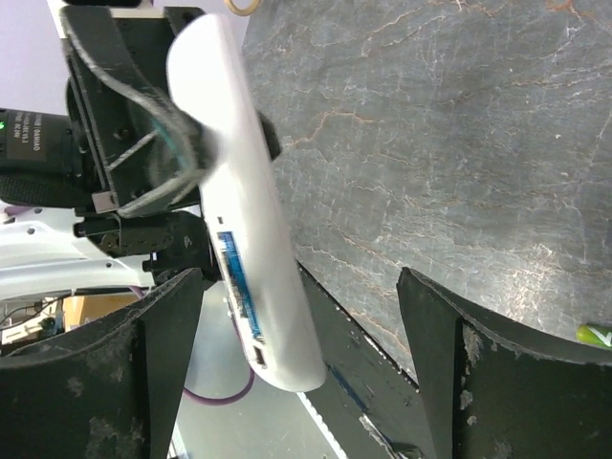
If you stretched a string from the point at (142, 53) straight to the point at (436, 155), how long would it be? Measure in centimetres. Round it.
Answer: 23
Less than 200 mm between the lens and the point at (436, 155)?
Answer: No
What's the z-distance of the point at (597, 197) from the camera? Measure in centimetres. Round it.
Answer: 23
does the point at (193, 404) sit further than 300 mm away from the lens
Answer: Yes
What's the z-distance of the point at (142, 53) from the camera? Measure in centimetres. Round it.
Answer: 19
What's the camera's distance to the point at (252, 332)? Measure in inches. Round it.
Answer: 6
